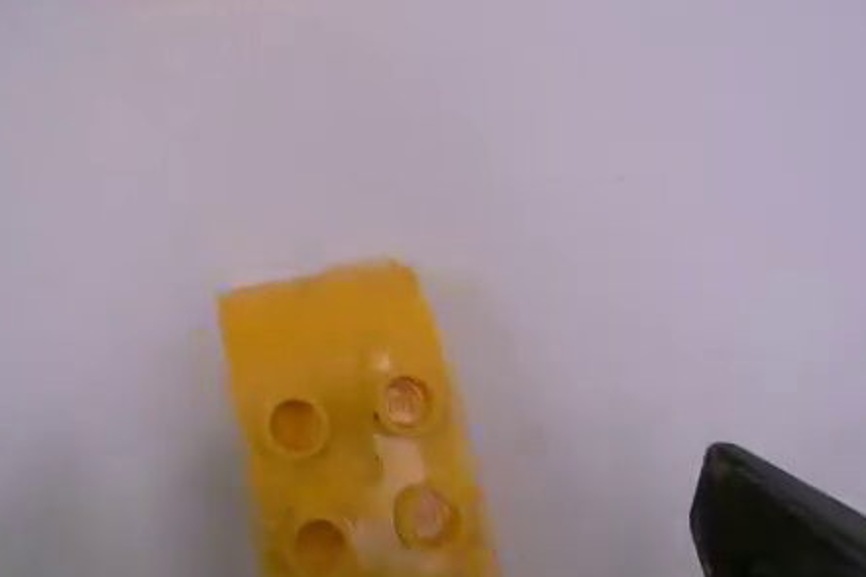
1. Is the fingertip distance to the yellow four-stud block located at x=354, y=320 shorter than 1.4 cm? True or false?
False.
